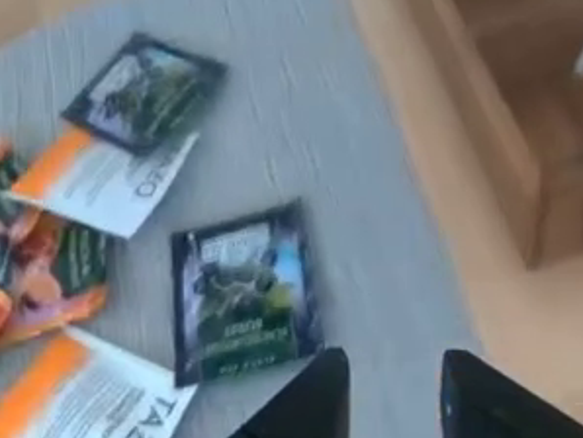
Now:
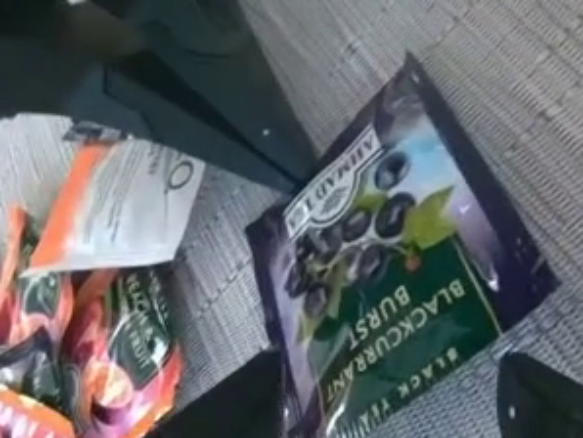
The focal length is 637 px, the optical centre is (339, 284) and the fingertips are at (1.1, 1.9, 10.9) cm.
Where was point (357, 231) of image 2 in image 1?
[243, 279]
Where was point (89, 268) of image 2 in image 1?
[62, 215]
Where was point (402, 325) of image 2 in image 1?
[253, 336]
